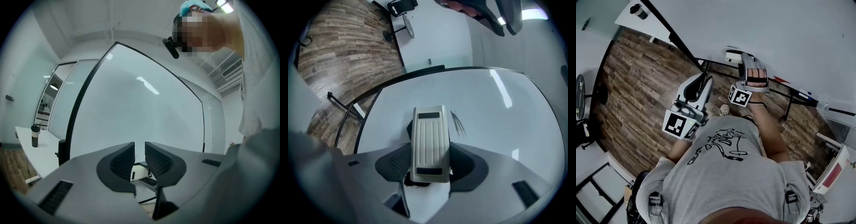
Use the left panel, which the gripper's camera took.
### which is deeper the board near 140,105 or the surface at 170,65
the surface at 170,65

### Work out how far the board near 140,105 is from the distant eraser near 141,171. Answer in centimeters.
approximately 25.9 cm

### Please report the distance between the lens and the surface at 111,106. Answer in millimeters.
approximately 225 mm

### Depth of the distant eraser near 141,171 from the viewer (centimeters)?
approximately 18.8 cm

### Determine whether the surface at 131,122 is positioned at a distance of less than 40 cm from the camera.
yes

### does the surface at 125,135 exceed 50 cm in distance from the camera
no

